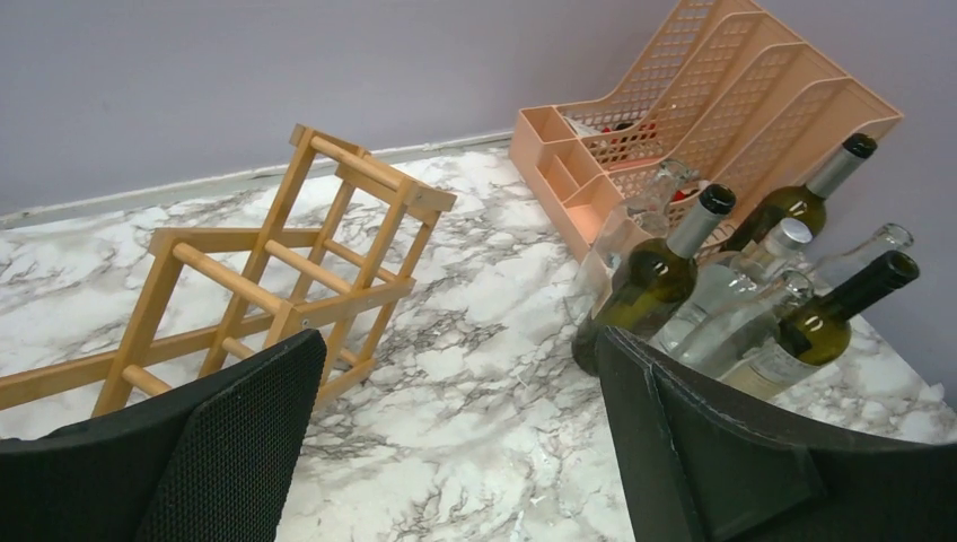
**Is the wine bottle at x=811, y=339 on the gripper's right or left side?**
Right, that's it.

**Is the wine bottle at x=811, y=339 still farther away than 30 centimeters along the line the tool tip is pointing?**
no

